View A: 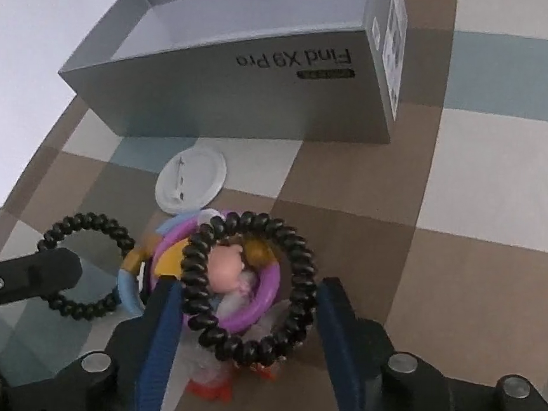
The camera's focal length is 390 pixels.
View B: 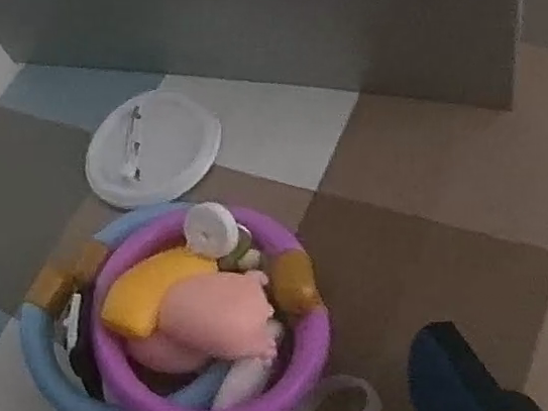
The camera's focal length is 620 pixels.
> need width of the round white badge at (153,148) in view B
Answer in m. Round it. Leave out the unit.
0.04
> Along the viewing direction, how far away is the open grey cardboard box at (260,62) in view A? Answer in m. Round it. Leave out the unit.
0.15
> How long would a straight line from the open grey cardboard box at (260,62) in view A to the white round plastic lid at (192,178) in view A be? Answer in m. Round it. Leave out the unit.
0.08
